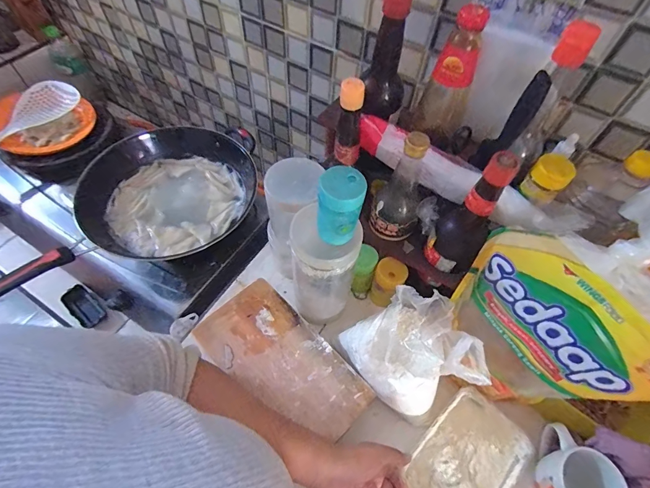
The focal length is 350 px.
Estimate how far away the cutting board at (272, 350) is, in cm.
49.6
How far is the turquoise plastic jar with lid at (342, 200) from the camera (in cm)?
38.6
